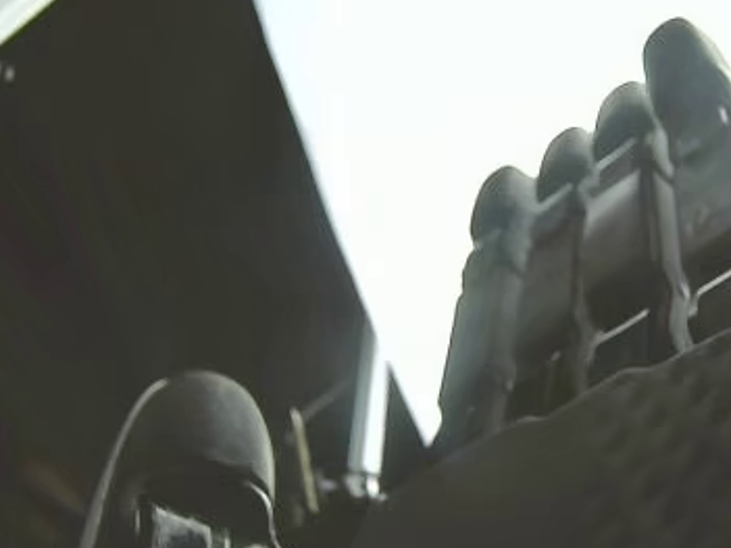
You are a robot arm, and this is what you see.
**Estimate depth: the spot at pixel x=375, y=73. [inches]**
23.6 in.

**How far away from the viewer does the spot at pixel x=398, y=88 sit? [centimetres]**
58.7 cm.

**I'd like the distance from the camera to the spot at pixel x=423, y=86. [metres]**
0.570 m.

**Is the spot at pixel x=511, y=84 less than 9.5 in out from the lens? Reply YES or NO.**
NO.

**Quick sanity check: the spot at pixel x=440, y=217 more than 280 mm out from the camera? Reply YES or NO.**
YES.

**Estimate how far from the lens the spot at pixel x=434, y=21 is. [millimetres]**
553 mm.

